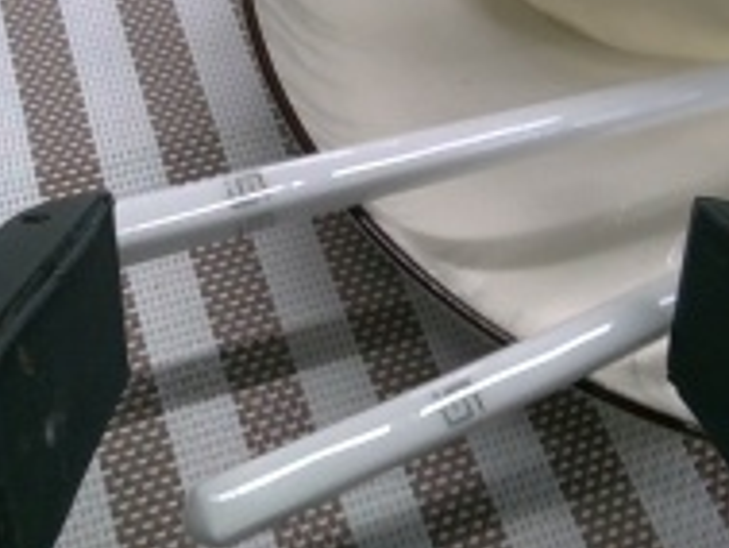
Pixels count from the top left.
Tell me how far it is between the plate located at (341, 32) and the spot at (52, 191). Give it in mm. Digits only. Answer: 61
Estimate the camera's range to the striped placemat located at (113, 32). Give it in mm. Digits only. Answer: 169
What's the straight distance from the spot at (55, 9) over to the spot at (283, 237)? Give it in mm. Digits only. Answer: 72
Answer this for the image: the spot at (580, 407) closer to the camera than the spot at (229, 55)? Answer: Yes.
